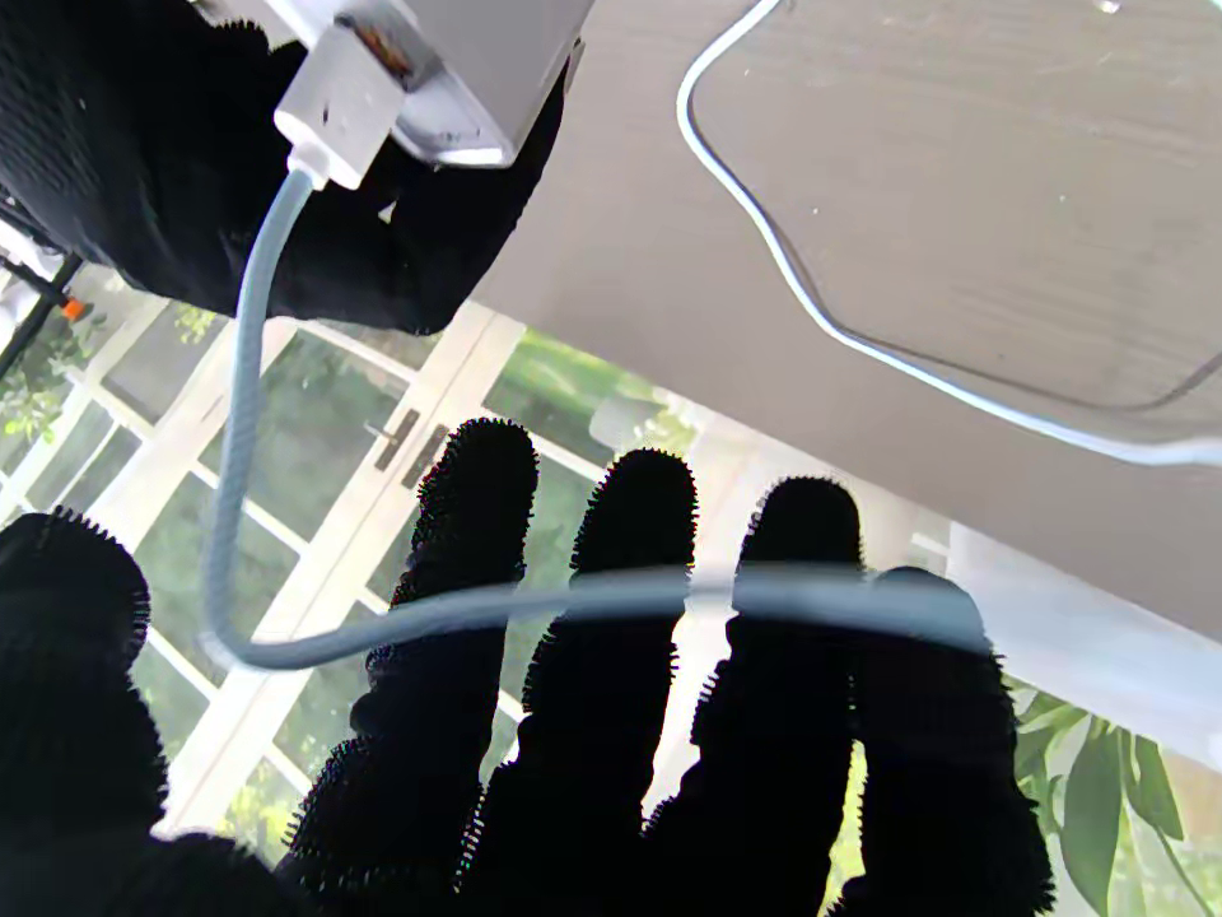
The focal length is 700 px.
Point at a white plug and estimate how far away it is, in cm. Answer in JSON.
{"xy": [340, 106], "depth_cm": 10.1}
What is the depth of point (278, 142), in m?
0.128
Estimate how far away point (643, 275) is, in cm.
43.1
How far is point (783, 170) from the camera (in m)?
0.271
